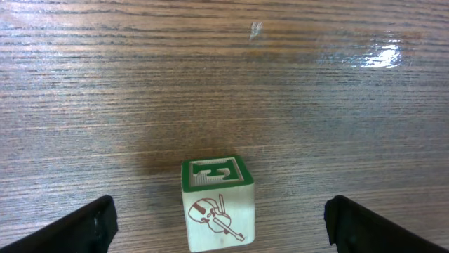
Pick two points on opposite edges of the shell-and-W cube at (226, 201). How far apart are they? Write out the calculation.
Real size ≈ 2.9 cm
Edges: (184, 206), (254, 199)
Apparent size = sqrt((254 - 184)^2 + (206 - 199)^2) = 70 px
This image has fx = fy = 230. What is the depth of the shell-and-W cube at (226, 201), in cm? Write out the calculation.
Depth = focal length * real size / apparent size = 230 * 2.9 / 70 = 9.5 cm
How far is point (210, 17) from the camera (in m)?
0.099
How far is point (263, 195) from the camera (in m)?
0.131
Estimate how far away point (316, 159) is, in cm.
13.0
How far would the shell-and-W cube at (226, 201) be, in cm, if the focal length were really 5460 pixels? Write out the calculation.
Depth = focal length * real size / apparent size = 5460 * 2.9 / 70 = 226.2 cm
